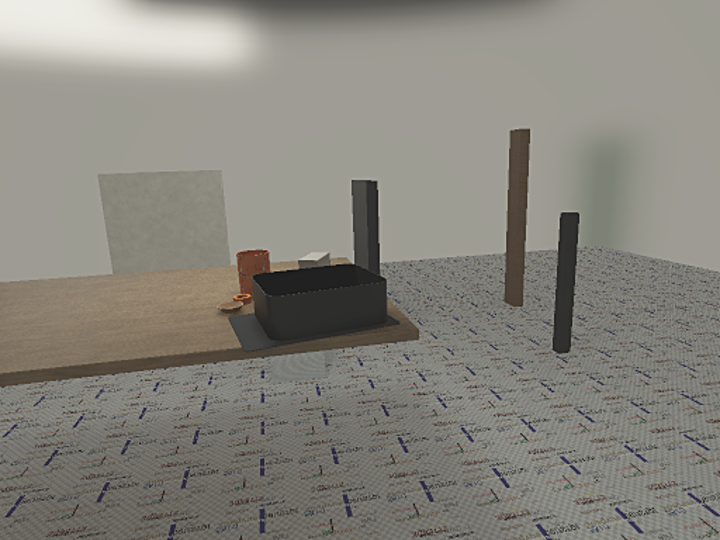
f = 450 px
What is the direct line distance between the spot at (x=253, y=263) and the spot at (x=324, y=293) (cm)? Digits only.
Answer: 41.8
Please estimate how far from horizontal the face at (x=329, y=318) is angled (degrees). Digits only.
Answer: 90
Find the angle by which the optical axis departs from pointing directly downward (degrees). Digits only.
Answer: 78
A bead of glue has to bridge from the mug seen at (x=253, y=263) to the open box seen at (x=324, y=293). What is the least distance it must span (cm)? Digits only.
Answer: 16.0
